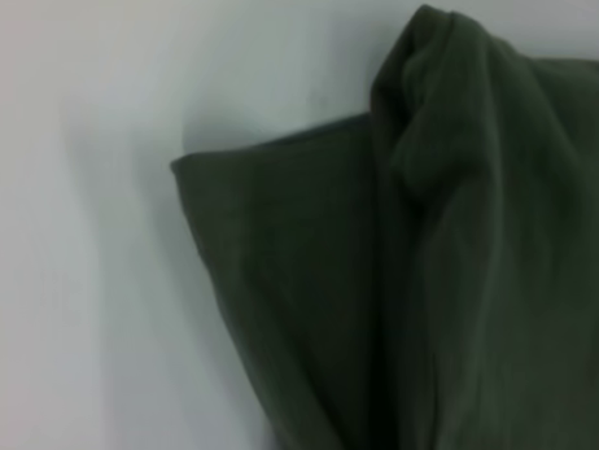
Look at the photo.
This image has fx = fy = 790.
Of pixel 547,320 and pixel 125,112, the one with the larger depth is pixel 547,320.
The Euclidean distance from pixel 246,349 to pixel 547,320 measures 87 mm.
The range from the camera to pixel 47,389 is 164 mm.
